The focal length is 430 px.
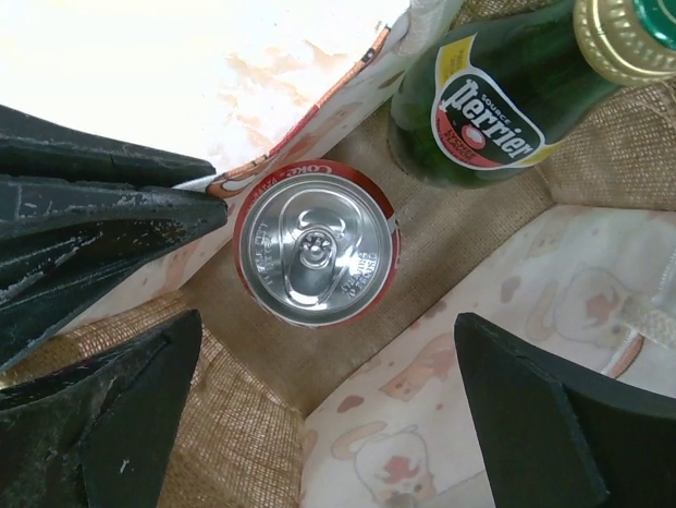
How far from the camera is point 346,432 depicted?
211 mm

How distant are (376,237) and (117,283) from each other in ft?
0.277

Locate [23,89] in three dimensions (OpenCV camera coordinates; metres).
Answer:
(-0.186, -0.097, 0.251)

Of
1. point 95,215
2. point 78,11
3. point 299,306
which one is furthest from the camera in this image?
point 78,11

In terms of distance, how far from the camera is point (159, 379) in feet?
0.372

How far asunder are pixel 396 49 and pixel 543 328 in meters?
0.134

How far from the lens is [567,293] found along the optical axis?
0.612 ft

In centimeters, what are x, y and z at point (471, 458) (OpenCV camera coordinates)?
(5.2, 7.9, 16.3)

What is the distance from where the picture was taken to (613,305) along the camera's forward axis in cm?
16.1

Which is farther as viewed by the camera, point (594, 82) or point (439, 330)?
point (439, 330)

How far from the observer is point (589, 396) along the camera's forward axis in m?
0.074

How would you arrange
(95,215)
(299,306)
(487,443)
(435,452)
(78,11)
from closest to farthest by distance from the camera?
(95,215) < (487,443) < (299,306) < (435,452) < (78,11)

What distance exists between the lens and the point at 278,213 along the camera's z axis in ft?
0.506

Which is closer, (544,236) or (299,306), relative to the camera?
(299,306)

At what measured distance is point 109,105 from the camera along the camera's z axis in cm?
25.3

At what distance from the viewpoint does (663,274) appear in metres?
0.142

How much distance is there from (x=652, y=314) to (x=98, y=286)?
0.173 metres

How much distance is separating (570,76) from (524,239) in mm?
151

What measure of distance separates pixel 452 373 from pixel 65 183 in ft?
0.607

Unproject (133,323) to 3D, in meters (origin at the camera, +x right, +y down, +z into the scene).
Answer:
(-0.094, 0.032, 0.194)

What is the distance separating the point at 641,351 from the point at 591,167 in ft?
0.284

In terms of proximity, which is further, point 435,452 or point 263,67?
point 263,67

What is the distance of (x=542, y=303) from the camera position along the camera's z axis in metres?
0.197
